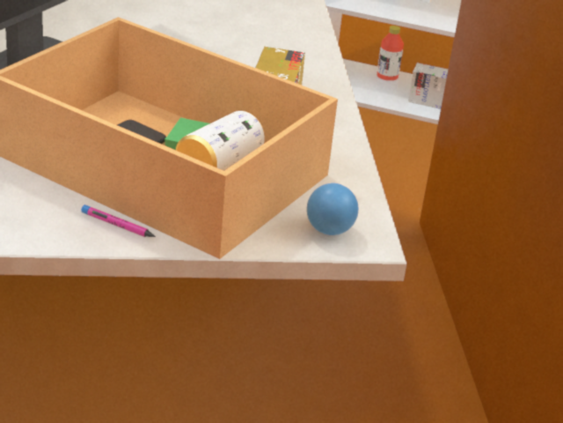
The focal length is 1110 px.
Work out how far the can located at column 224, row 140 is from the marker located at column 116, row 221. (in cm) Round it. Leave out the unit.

17

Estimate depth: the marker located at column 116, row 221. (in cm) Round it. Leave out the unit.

139

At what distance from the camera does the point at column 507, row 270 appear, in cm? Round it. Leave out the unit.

200

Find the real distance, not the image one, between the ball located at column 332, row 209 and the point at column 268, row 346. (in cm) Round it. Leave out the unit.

88

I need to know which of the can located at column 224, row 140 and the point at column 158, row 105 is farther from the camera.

point at column 158, row 105

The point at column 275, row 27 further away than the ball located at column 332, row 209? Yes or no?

yes

